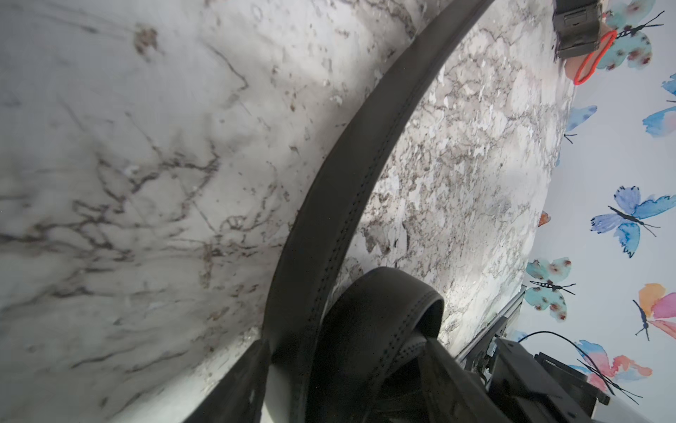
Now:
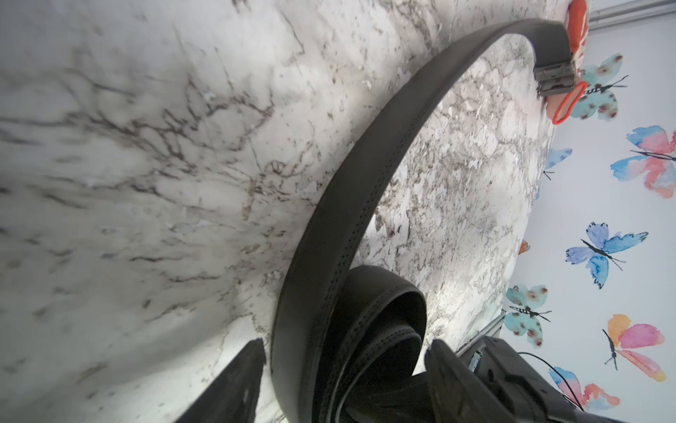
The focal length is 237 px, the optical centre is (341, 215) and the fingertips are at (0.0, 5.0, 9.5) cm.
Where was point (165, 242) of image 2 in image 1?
[111, 338]
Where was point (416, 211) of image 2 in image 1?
[414, 219]
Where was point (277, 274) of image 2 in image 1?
[255, 329]
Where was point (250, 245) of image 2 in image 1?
[217, 311]
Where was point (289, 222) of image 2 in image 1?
[261, 274]
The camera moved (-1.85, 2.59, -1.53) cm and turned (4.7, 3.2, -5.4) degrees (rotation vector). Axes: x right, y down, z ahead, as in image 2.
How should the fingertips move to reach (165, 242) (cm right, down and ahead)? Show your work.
In image 1: (111, 338)
Lens distortion: small
With the camera's turn undone = (111, 338) rotated by (-4.7, -3.2, 5.4) degrees = (59, 347)
Parallax in x = 59 - 165 = -106 px
Pixels from centre = 59 - 341 = -282 px
Depth = (focal length * move right - pixels from centre * move ahead) / parallax = (237 * (-1.85) - (-282) * (-1.53)) / (-106) = (-438.45 - 431.46) / (-106) = -869.91 / (-106) = 8.2 cm
Right of the camera = (x - centre x) * depth / focal length = (165 - 341) * 8.2 / 237 = -6.1 cm
Down from the camera = (y - centre y) * depth / focal length = (242 - 215) * 8.2 / 237 = 0.9 cm
Offset = (right, down, depth) - fingertips = (-6.1, 0.9, 8.2) - (0.0, 5.0, 9.5) = (-6.1, -4.1, -1.3) cm
Would the fingertips close on that exact spot? no
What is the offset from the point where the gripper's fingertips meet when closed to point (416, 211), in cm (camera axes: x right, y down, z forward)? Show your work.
In image 1: (414, 219)
Lens distortion: small
With the camera's turn undone = (414, 219) rotated by (-4.7, -3.2, 5.4) degrees = (399, 244)
Parallax in y = 244 - 211 = 33 px
Pixels from centre = 244 - 215 = 29 px
Depth = (focal length * move down - pixels from centre * move ahead) / parallax = (237 * 2.59 - 29 * (-1.53)) / 33 = (613.83 - (-44.37)) / 33 = 658.2 / 33 = 19.9 cm
Right of the camera = (x - centre x) * depth / focal length = (416 - 341) * 19.9 / 237 = 6.3 cm
Down from the camera = (y - centre y) * depth / focal length = (211 - 215) * 19.9 / 237 = -0.3 cm
Offset = (right, down, depth) - fingertips = (6.3, -0.3, 19.9) - (0.0, 5.0, 9.5) = (6.3, -5.3, 10.4) cm
Would the fingertips close on that exact spot? no
